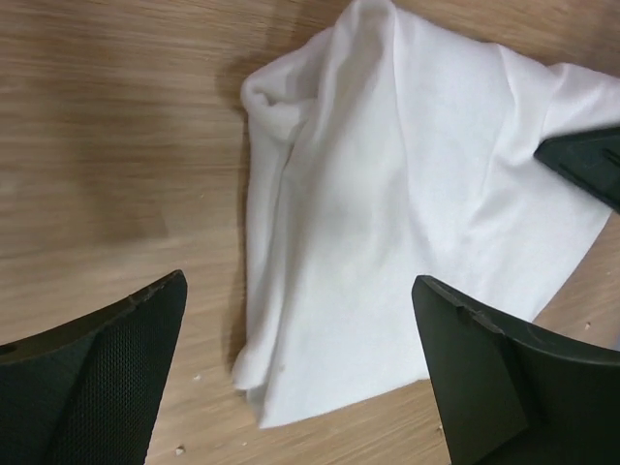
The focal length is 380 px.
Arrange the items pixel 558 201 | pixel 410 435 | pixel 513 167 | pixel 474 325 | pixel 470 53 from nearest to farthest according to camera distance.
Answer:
pixel 474 325 < pixel 470 53 < pixel 513 167 < pixel 558 201 < pixel 410 435

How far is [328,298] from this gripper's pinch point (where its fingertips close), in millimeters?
49

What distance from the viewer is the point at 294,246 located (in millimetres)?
182

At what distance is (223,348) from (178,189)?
95 mm

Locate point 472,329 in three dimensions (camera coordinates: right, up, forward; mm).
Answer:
(42, -25, 98)

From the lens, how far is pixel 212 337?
7.92 inches

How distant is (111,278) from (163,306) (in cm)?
5.3

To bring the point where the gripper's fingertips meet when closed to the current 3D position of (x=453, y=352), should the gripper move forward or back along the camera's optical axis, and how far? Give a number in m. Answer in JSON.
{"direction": "back", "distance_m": 0.040}

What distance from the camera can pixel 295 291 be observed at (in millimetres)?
186

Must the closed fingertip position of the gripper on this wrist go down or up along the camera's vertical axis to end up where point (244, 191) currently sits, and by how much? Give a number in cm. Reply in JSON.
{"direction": "up", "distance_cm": 3.8}

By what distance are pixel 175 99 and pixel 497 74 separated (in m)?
0.160

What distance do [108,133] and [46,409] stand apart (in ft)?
0.335

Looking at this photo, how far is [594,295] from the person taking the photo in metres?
0.481

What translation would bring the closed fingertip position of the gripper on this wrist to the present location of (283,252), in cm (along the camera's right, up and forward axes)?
(-1.0, 1.0, 3.7)

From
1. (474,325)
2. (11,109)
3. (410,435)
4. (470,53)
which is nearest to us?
(474,325)

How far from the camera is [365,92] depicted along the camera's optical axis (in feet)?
0.500

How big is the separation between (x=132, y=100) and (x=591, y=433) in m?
0.158

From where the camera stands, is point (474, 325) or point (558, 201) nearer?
point (474, 325)

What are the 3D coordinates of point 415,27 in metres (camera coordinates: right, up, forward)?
(0.045, 0.090, 0.163)

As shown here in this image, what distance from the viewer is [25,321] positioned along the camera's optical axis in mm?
151

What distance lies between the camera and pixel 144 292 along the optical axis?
11.9cm

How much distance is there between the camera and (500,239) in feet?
0.809

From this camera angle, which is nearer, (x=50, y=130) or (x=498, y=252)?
(x=50, y=130)

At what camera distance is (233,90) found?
0.155m

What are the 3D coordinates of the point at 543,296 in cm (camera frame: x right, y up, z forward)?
(18.2, -4.9, 29.4)

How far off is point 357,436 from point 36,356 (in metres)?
0.310

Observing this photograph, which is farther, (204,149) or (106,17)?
(204,149)
